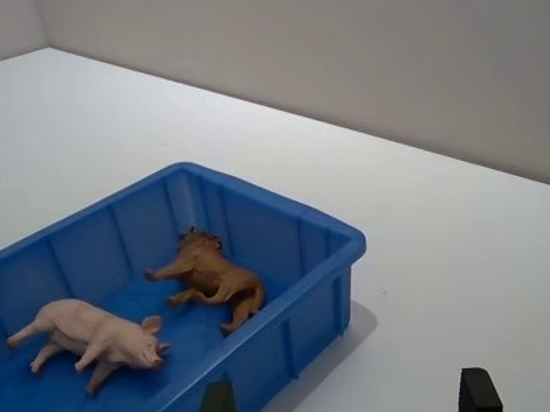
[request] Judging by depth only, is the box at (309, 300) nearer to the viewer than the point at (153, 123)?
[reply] Yes
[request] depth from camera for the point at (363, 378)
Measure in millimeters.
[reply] Maybe 322 mm.
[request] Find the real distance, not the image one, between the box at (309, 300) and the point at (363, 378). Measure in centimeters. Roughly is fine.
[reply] Best guess: 6 cm.
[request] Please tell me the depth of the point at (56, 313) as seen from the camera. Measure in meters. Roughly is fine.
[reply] Its depth is about 0.35 m.
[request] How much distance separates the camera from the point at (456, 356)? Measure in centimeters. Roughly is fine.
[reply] Approximately 33 cm.
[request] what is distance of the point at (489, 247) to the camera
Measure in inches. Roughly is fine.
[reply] The depth is 16 in.
